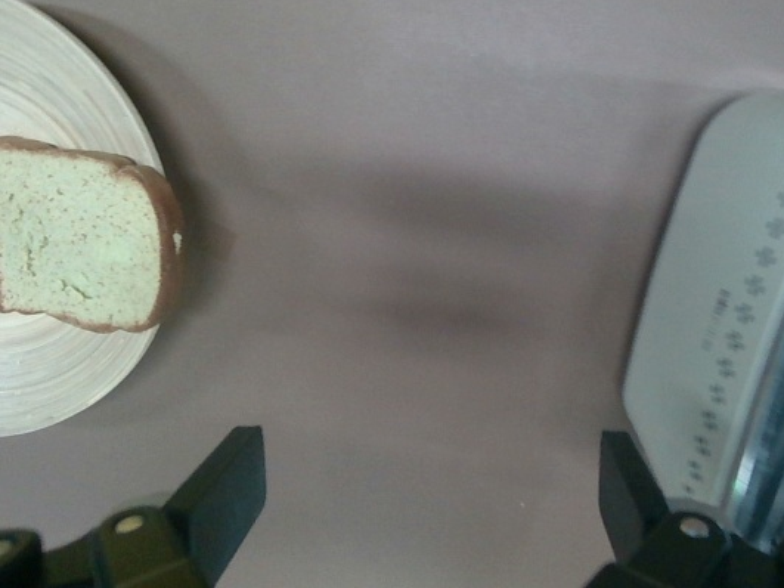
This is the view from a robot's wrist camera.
If you sort the toaster near (755, 321) and the bread near (83, 234) by negative x ascending, which is at index 0, the bread near (83, 234) or the toaster near (755, 321)?
the toaster
If we cropped this photo down to only its left half, would the toaster near (755, 321) still be in it?
no
With pixel columns counted from the left edge, is the centre column minus the bread near (83, 234)'s column negative or positive?
positive
Suppose a toy car drives from the plate near (52, 367) straight to the photo's left side. Does it have to cross the middle of the photo?
no
